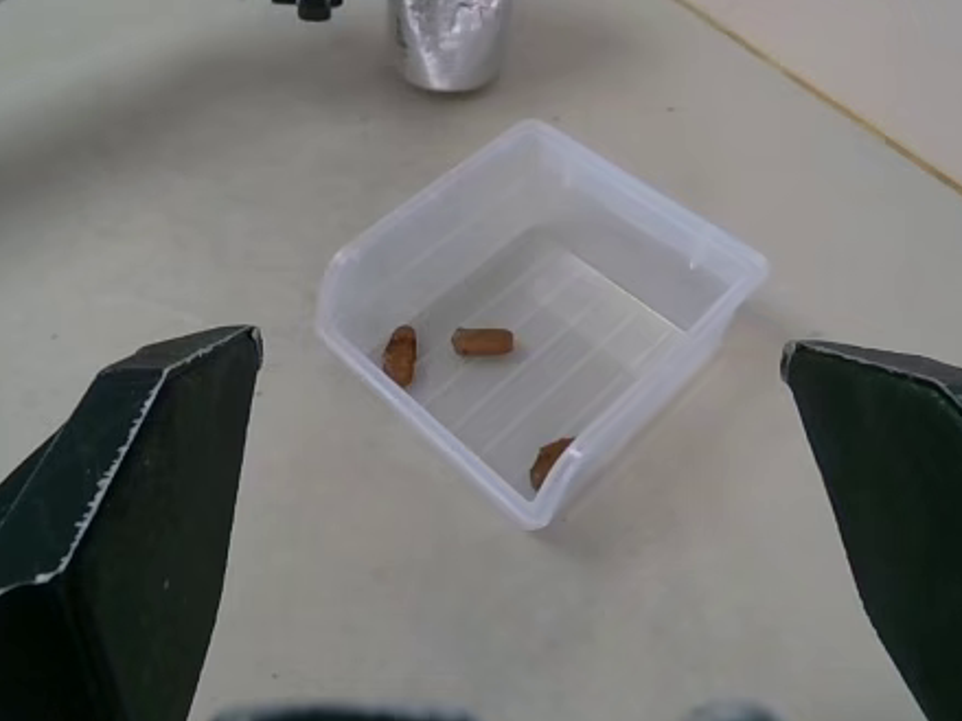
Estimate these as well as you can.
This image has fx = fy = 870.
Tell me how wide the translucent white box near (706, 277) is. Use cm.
10.5 centimeters.
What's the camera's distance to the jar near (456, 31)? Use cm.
35.1 centimeters.
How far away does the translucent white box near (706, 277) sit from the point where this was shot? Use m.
0.286 meters.
